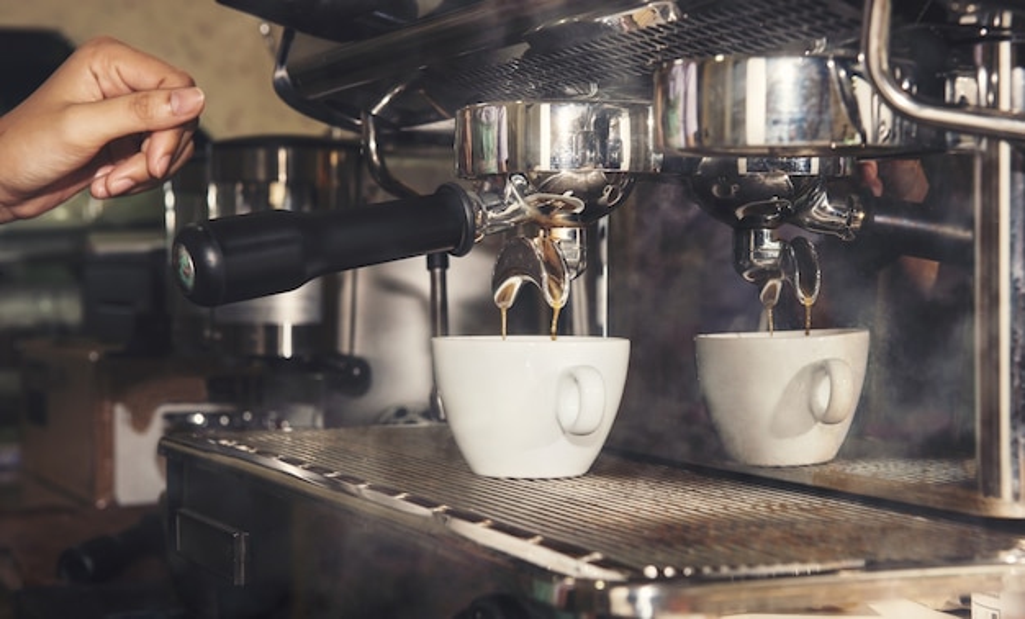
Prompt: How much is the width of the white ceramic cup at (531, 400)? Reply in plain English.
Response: It measures about 74 mm.

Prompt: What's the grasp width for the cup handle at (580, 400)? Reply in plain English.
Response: Somewhere near 20 mm.

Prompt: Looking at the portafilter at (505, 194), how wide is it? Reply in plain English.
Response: About 77 mm.

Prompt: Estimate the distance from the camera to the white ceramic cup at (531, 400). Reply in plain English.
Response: The camera is 877 mm from the white ceramic cup at (531, 400).

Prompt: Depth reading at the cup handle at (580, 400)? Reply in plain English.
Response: Looks like 877 mm.

